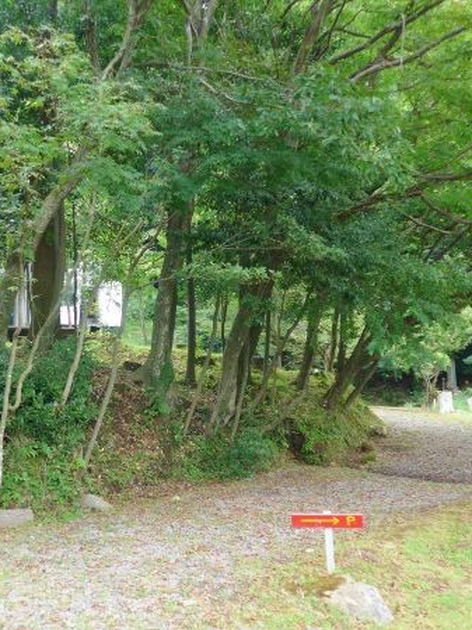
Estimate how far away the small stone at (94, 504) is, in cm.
813.3
